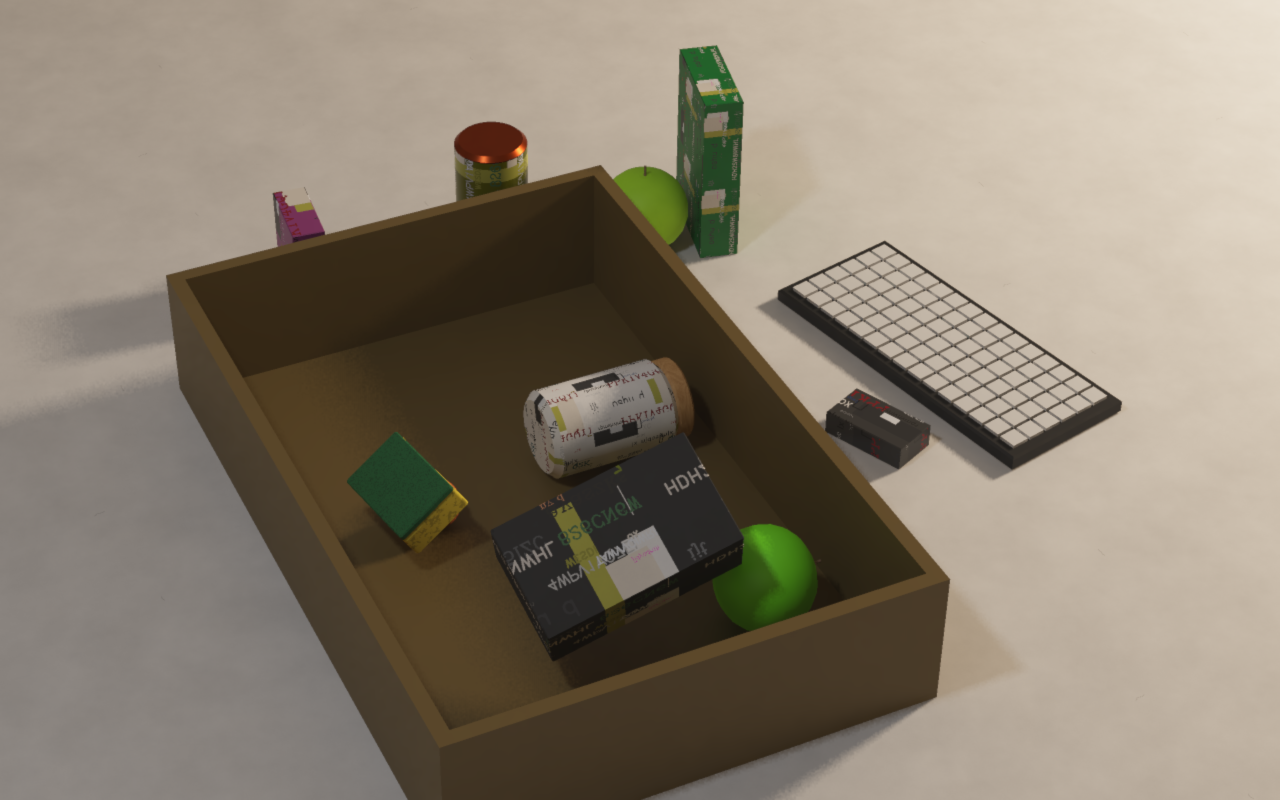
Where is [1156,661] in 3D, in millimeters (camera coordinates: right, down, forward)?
(396, 201, 2026)

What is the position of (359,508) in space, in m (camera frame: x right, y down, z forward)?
(-0.228, 0.088, 2.151)

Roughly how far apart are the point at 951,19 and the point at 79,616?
3.940 ft

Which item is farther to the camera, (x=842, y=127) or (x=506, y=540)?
(x=842, y=127)

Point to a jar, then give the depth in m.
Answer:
(607, 416), 2.149 m

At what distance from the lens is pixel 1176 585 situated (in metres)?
2.09

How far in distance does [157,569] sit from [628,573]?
0.41 metres

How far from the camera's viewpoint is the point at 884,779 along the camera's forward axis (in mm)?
1926

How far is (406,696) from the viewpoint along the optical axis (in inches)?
71.89

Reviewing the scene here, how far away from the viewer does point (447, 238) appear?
7.530 ft

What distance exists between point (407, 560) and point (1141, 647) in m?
0.58

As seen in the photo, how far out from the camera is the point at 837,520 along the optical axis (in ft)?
6.70

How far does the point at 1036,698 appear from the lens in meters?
1.99

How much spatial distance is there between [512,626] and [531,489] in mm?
164

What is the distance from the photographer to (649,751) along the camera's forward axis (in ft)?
6.17

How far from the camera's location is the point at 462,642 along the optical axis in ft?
6.66

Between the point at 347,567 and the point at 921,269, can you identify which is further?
the point at 921,269

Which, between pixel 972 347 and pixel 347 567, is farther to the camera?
pixel 972 347
